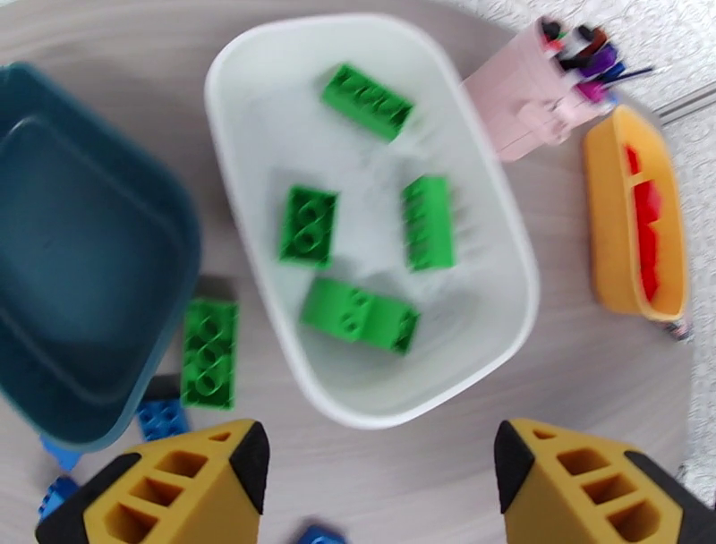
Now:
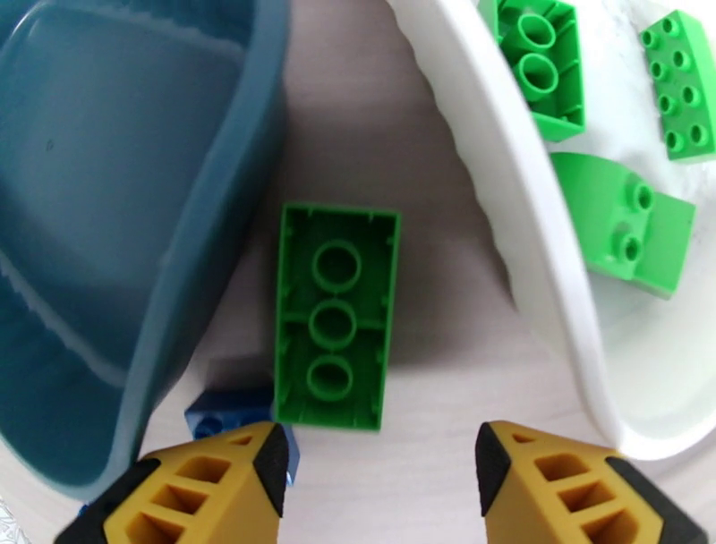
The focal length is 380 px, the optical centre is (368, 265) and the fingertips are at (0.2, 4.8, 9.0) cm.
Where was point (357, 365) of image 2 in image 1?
[219, 377]
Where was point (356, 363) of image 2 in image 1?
[219, 376]
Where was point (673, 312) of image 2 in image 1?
[413, 362]
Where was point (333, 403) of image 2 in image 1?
[208, 396]
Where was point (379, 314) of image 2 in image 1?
[228, 351]
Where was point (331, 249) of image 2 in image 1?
[205, 324]
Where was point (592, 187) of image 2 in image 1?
[331, 297]
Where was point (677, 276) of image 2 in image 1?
[395, 340]
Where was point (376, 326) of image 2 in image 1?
[227, 357]
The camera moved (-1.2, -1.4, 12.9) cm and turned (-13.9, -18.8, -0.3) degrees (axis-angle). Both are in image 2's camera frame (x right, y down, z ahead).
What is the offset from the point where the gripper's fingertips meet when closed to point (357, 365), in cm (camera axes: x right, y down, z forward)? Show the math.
In image 1: (219, 377)
Lens distortion: too large to triangulate
Depth by eye ≈ 10.2 cm
Right of the camera = (x - centre x) * depth / focal length = (357 - 368) * 10.2 / 380 = -0.3 cm
Down from the camera = (y - centre y) * depth / focal length = (365 - 265) * 10.2 / 380 = 2.7 cm
Offset = (right, down, depth) - fingertips = (-0.3, 2.7, 10.2) - (0.2, 4.8, 9.0) = (-0.5, -2.1, 1.2) cm
Between the fingers? no
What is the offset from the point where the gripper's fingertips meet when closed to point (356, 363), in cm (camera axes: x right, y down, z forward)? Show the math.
In image 1: (219, 376)
Lens distortion: too large to triangulate
Depth by eye ≈ 10.2 cm
Right of the camera = (x - centre x) * depth / focal length = (356 - 368) * 10.2 / 380 = -0.3 cm
Down from the camera = (y - centre y) * depth / focal length = (363 - 265) * 10.2 / 380 = 2.6 cm
Offset = (right, down, depth) - fingertips = (-0.3, 2.6, 10.2) - (0.2, 4.8, 9.0) = (-0.5, -2.2, 1.2) cm
Between the fingers? no
